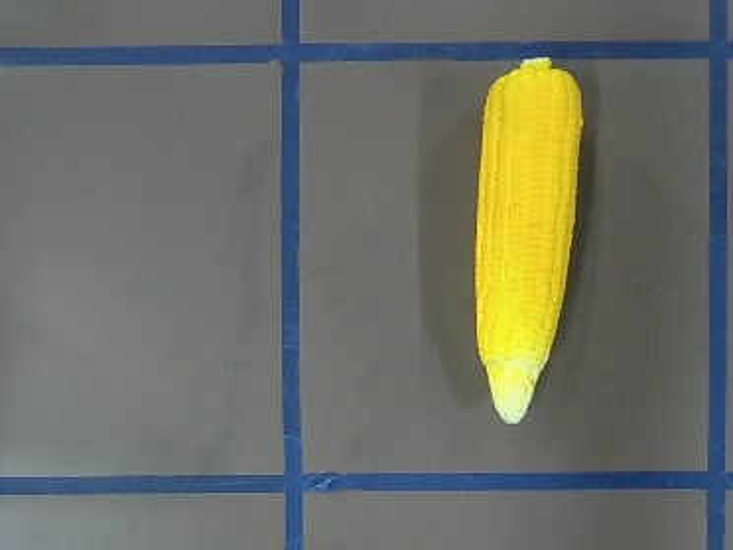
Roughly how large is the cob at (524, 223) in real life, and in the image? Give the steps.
Physical span ~ 18.8 cm
Edge pixels: (510, 423), (536, 57)
Span in the image = sqrt((536 - 510)**2 + (423 - 57)**2) = 367 px
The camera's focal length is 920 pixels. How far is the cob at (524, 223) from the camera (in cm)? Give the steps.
Depth = focal length * physical span / span in the image = 920 * 18.8 / 367 = 47.1 cm
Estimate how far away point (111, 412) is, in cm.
51.3
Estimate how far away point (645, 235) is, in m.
0.508
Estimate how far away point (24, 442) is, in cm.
51.4
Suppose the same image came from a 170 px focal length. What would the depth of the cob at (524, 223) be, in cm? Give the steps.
Depth = focal length * physical span / span in the image = 170 * 18.8 / 367 = 8.7 cm
